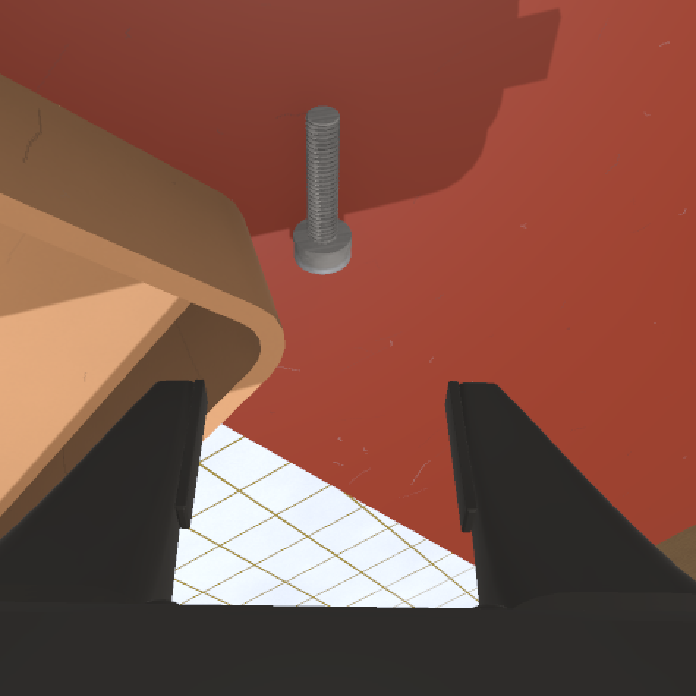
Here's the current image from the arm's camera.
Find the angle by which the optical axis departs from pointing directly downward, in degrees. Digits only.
51
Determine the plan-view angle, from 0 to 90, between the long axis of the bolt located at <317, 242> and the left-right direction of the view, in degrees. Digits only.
88
